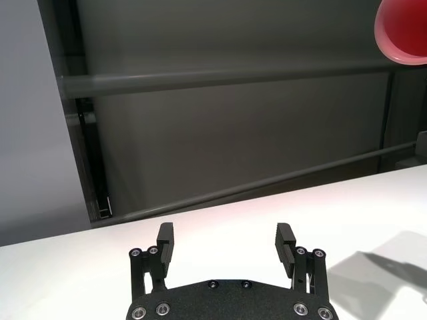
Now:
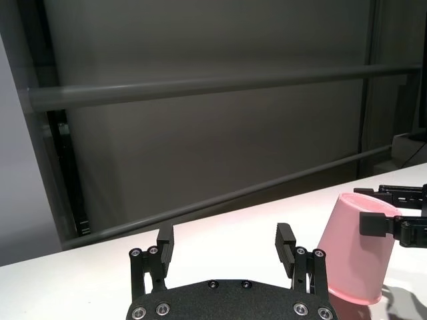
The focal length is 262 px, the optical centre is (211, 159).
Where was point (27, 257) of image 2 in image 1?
[61, 233]
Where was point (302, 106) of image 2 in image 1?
[323, 99]
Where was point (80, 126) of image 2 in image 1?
[105, 114]
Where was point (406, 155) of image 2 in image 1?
out of view
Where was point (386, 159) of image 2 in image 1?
[410, 156]
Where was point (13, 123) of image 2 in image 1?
[51, 108]
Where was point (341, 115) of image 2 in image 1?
[364, 110]
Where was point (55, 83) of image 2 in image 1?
[84, 71]
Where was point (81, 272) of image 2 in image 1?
[112, 248]
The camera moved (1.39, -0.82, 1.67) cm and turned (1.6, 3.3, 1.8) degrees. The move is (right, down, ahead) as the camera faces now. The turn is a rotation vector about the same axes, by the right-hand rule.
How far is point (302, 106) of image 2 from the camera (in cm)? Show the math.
In image 1: (323, 99)
Lens distortion: small
With the camera's turn undone = (323, 99) rotated by (-1.6, -3.3, -1.8) degrees = (303, 105)
Disparity in x = 303 − 302 = 1 px, too small to triangulate
Depth ≈ 113.5 cm
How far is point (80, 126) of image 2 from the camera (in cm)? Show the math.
In image 1: (105, 114)
Lens distortion: small
With the camera's turn undone = (105, 114) rotated by (-1.6, -3.3, -1.8) degrees = (86, 124)
Disparity in x = 86 − 80 = 6 px, too small to triangulate
Depth ≈ 77.6 cm
